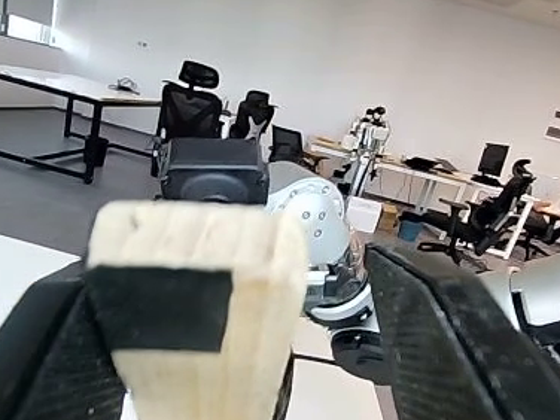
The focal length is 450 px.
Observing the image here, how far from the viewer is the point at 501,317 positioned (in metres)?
0.065

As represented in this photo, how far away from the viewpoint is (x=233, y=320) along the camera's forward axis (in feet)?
0.246

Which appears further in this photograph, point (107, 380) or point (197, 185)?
point (197, 185)

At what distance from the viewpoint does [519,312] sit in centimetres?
31.6

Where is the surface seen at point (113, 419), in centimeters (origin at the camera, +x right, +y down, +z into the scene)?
(-2.9, 3.7, 7.5)

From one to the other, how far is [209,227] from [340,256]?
270mm

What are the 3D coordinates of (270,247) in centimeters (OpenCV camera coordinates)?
(-0.2, 0.6, 7.3)

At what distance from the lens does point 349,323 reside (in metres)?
0.362

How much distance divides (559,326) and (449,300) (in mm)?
288

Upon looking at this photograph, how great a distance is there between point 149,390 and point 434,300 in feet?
0.180

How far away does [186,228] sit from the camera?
0.072 meters

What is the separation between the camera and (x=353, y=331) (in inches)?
14.31

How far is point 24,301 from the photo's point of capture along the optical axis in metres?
0.065

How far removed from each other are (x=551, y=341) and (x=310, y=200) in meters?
0.181

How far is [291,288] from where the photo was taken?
0.240 ft

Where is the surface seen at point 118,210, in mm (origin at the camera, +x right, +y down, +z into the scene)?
(-26, 0, 72)

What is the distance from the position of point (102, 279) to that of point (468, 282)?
57 millimetres

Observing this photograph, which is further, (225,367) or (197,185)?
(197,185)

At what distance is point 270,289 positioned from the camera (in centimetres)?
7.2
